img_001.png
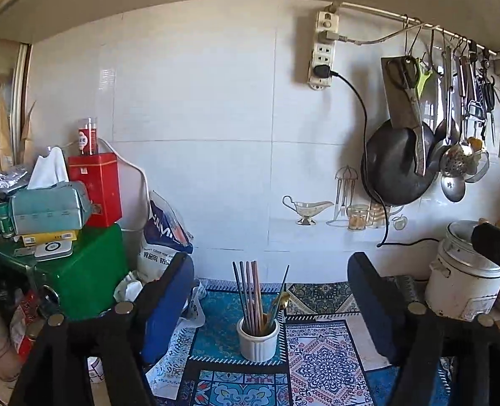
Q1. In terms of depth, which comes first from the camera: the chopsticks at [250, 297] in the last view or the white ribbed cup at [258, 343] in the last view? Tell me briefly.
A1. The white ribbed cup, it seems.

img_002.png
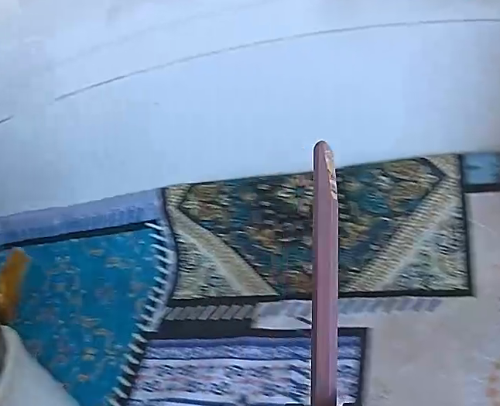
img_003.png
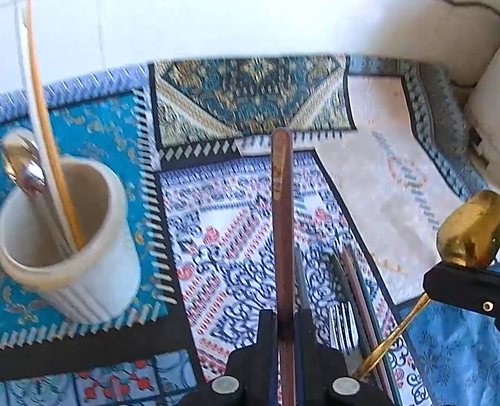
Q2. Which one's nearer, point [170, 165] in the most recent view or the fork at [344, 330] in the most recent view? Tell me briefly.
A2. That's the fork at [344, 330] in the most recent view.

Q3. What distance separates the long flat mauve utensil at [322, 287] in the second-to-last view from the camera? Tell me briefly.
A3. Maybe 4.9 inches.

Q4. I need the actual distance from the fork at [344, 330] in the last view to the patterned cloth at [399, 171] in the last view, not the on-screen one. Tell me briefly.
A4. Looks like 8.4 inches.

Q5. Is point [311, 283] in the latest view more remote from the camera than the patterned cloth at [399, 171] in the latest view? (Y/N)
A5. N

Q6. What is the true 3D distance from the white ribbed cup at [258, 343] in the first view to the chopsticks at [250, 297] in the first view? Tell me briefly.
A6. I'd say 4.5 inches.

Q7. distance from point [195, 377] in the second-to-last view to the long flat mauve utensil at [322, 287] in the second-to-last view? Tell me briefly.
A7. About 9.1 inches.

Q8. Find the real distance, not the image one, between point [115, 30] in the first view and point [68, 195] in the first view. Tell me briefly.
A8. Looks like 18.8 inches.

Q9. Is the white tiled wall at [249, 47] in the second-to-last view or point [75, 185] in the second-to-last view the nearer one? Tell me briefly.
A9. The white tiled wall at [249, 47] in the second-to-last view is closer.

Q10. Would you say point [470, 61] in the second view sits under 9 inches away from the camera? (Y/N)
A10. N

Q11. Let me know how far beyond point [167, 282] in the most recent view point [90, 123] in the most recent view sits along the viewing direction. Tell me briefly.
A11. It's 3.3 inches deeper.

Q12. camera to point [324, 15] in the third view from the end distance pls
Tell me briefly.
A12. Somewhere near 18.6 inches.

